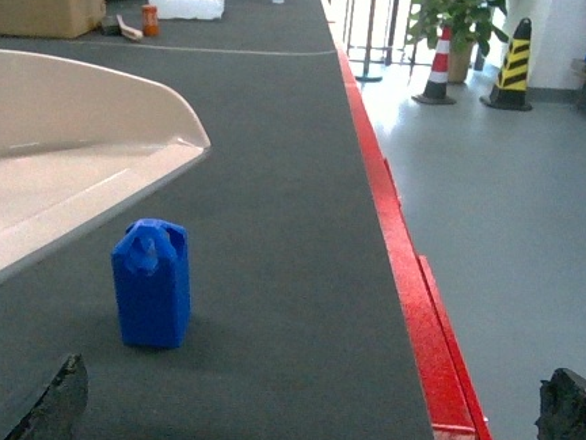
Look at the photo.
(1) depth from camera for the spot at pixel (144, 261)
Solution: 37.8 cm
(2) Guess how far the spot at pixel (335, 355) is from the lens.
Solution: 41.7 cm
(3) How far away from the viewer does the spot at pixel (421, 380) sit?
Solution: 39.8 cm
(4) Is the spot at pixel (201, 319) set back farther from the camera than the spot at pixel (71, 383)? Reply YES or NO.
Solution: YES
(5) I want to know how far the spot at pixel (6, 338) is from the camera.
Solution: 40.6 cm
(6) How far off is the spot at pixel (164, 364) from whoever took this picture?
Solution: 39.4 cm
(7) Compute the norm of the vector from the spot at pixel (144, 261) to the spot at pixel (6, 338).
Solution: 13.6 cm
